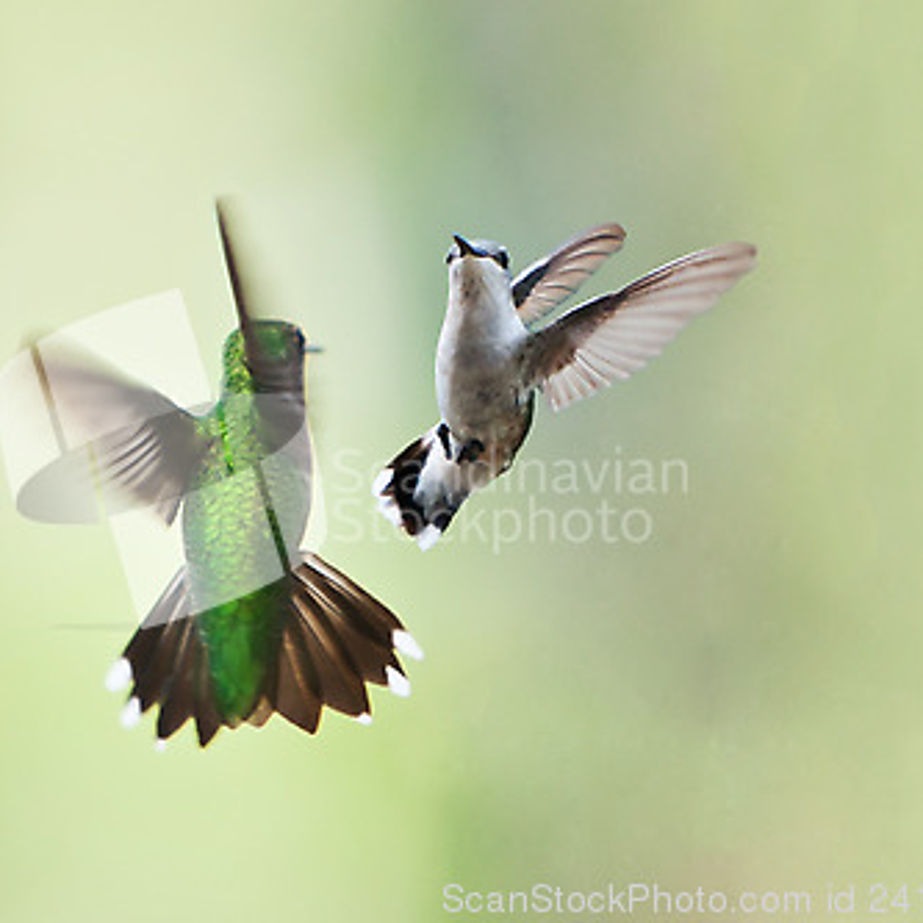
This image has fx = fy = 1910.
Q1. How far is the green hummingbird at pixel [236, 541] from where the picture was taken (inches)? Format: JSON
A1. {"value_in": 13.0}

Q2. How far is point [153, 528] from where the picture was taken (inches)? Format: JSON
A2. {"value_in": 13.0}

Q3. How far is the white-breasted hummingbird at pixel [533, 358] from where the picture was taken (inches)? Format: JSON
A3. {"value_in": 12.1}

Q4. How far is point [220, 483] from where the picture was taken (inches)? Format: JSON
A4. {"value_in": 13.2}

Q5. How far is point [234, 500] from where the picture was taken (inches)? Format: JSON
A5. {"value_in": 13.1}

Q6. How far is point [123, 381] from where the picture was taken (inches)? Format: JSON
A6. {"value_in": 11.9}

